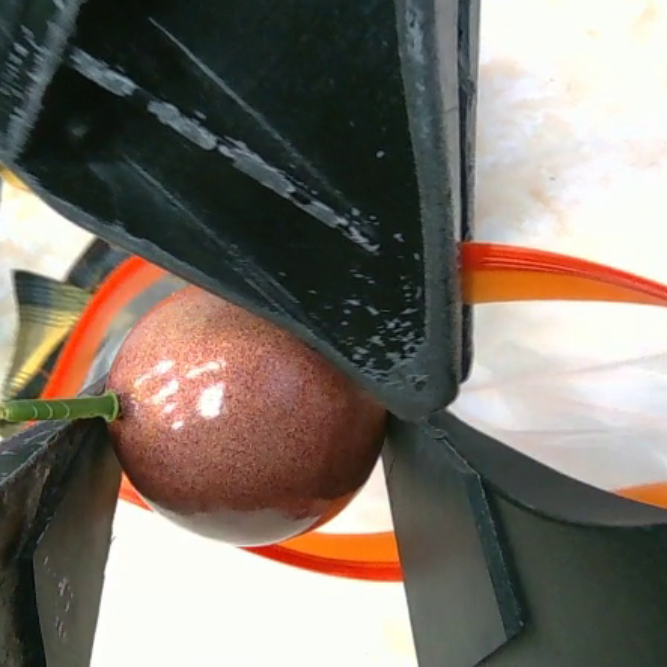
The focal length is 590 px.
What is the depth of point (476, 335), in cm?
33.6
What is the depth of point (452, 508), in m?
0.094
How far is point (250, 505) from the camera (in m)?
0.108
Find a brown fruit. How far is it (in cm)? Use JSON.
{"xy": [246, 413], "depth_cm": 10.6}
